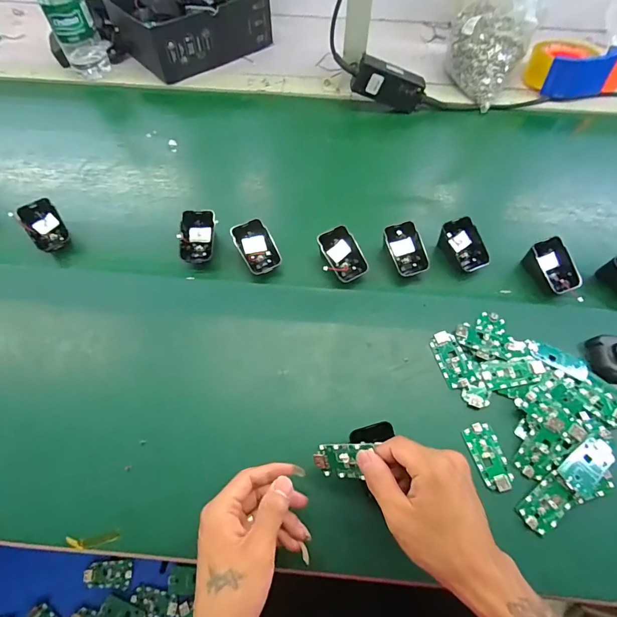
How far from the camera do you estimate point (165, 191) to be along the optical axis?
567 millimetres

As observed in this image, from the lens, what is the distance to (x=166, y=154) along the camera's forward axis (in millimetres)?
613

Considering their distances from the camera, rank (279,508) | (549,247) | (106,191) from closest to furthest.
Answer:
(279,508) < (549,247) < (106,191)

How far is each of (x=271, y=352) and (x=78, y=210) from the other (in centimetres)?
35.2

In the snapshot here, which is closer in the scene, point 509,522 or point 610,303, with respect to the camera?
point 509,522

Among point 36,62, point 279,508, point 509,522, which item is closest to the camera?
point 279,508

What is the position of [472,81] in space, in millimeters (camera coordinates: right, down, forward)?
(279, -385, 653)

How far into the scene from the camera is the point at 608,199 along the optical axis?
1.834 ft

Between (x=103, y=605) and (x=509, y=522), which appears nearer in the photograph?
(x=509, y=522)

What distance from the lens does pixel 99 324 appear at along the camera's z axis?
46.8 centimetres

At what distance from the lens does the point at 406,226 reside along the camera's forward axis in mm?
496

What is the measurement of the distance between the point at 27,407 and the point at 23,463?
0.193 ft

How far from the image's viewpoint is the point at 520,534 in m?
0.372

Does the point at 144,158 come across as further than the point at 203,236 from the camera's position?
Yes

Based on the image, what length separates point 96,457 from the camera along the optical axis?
0.407m

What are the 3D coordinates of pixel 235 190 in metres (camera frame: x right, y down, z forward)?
(-0.128, -0.207, 0.677)

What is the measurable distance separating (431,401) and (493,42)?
59.6 cm

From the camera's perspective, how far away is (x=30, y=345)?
45.0 centimetres

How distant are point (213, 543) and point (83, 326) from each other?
0.310 metres

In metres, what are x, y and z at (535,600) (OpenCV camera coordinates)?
(0.163, 0.209, 0.276)

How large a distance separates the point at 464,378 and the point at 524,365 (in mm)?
69

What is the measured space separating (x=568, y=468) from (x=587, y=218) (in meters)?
0.364

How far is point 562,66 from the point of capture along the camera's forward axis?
2.211 feet
